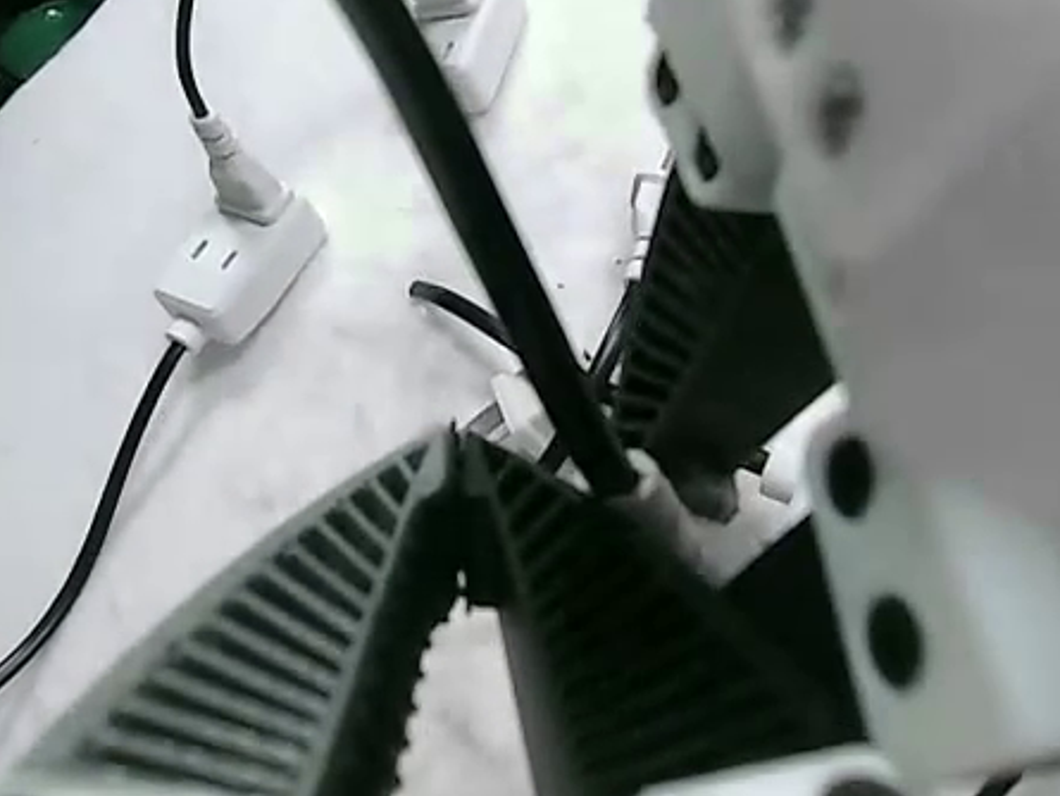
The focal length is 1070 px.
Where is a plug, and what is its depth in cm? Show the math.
Pixel: (232, 272)
Edges: (176, 338), (296, 196)
Apparent size = sqrt((296 - 176)^2 + (338 - 196)^2) = 186 px
True size: about 5.4 cm
Depth = focal length * true size / apparent size = 1070 * 5.4 / 186 = 31.1 cm
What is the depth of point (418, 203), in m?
0.32
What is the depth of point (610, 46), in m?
0.32
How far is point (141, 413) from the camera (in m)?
0.31
